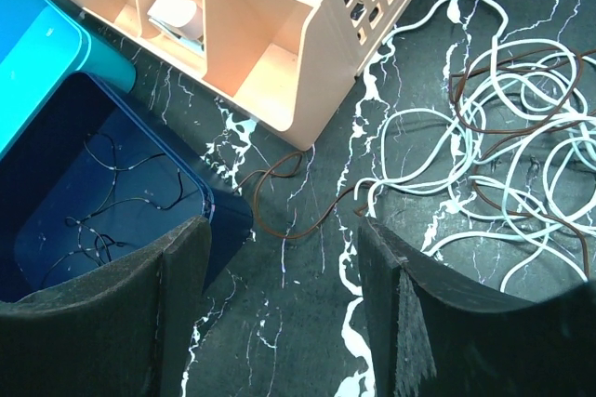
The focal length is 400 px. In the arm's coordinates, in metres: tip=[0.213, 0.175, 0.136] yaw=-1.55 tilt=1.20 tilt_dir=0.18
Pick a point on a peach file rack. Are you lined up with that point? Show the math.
Peach file rack: at (302, 8)
Where the gripper would land if lowered vertically: (358, 257)
Offset right in the image ≈ -0.005 m
Offset up in the image ≈ 0.128 m
Image right, in the arm's axes = (cos(yaw), sin(yaw)) = (cos(-1.55), sin(-1.55)) = (0.021, -1.000)
Image up, in the arm's axes = (-sin(yaw), cos(yaw)) = (1.000, 0.021)
Move = offset right * image right + offset up * image up = -0.005 * (0.021, -1.000) + 0.128 * (1.000, 0.021) = (0.128, 0.008) m
New position = tip + move = (0.213, 0.175) + (0.128, 0.008) = (0.341, 0.183) m
Length of the move = sqrt(0.128^2 + 0.008^2) = 0.128 m
Lined up (within 0.02 m)? 0.128 >= 0.02, so no
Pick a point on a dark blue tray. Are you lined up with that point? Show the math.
Dark blue tray: at (12, 234)
Where the gripper would land if lowered vertically: (358, 257)
Offset right in the image ≈ -0.313 m
Offset up in the image ≈ 0.032 m
Image right, in the arm's axes = (cos(yaw), sin(yaw)) = (cos(-1.55), sin(-1.55)) = (0.021, -1.000)
Image up, in the arm's axes = (-sin(yaw), cos(yaw)) = (1.000, 0.021)
Move = offset right * image right + offset up * image up = -0.313 * (0.021, -1.000) + 0.032 * (1.000, 0.021) = (0.025, 0.314) m
New position = tip + move = (0.213, 0.175) + (0.025, 0.314) = (0.238, 0.489) m
Length of the move = sqrt(0.025^2 + 0.314^2) = 0.315 m
Lined up (within 0.02 m)? 0.315 >= 0.02, so no
